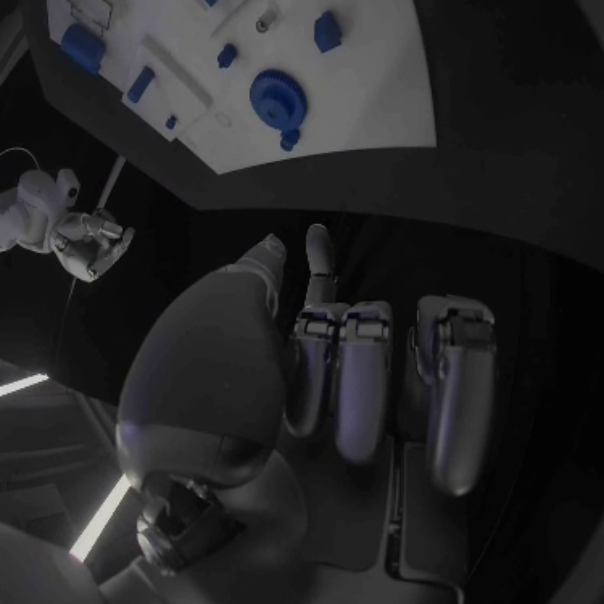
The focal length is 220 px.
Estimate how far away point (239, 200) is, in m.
0.496
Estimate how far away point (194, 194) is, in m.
0.574
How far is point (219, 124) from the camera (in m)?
0.268
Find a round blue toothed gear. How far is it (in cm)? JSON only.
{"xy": [276, 97], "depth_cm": 17.9}
